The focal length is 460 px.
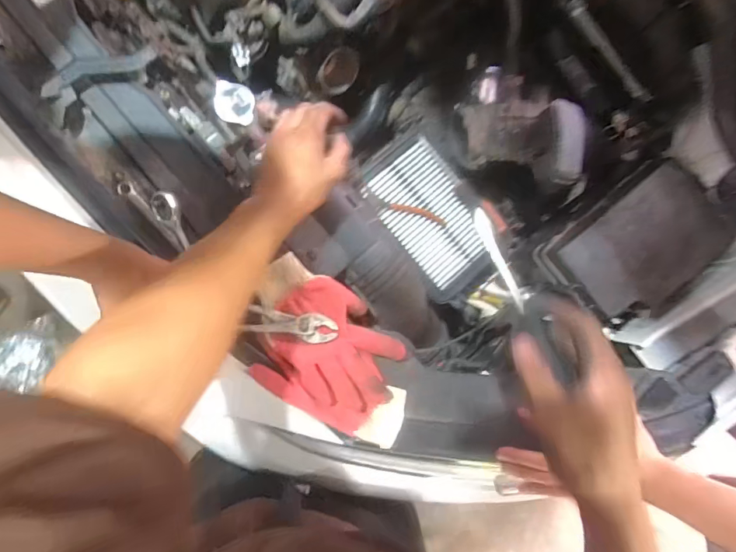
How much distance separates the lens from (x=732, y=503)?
449mm

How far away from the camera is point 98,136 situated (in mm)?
518

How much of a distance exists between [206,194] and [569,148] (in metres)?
0.45

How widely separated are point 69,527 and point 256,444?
40.7 centimetres

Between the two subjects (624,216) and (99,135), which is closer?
(99,135)

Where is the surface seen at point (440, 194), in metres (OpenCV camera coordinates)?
(0.114, -0.129, 0.709)

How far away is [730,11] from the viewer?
1.759 feet

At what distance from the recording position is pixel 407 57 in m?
0.77

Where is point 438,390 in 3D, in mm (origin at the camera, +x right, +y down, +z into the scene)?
(87, 139, 567)

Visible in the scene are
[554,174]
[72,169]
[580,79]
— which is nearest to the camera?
[72,169]

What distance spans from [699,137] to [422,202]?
0.39 metres

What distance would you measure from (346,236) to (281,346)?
14.9cm

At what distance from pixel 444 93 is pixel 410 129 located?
0.14 m

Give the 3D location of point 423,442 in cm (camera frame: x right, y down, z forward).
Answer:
(6.9, 20.1, 56.7)

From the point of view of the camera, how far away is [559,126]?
0.55 m

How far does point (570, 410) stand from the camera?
1.043 feet

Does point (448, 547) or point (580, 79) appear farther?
point (448, 547)

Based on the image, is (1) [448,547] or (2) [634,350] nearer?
(2) [634,350]

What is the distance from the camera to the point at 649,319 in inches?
25.29

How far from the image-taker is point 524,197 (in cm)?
82.6

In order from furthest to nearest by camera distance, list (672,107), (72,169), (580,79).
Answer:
(580,79), (672,107), (72,169)

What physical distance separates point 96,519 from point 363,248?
16.14 inches

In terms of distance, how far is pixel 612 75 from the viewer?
0.65 meters
